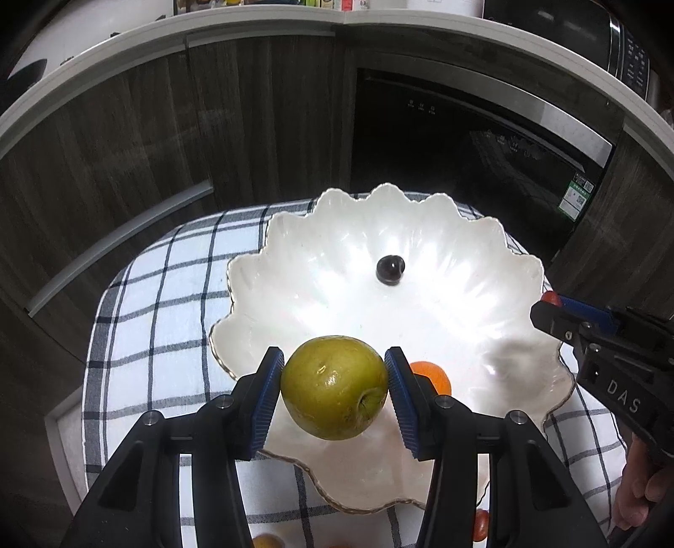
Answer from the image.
distance from camera to the green fruit located at (334, 386) = 91 millimetres
the scalloped white bowl located at (458, 219) z distance from camera = 249 millimetres
farther one between point (404, 142) and the dark cherry-like fruit located at (390, 268) = Point (404, 142)
distance from camera to point (255, 376) = 92 millimetres
point (305, 133) distance from lens = 588 millimetres
closest to lens, point (223, 174) or the checked cloth located at (168, 295) = The checked cloth located at (168, 295)
measured distance the scalloped white bowl located at (458, 219) to the checked cloth located at (168, 295) = 327 millimetres
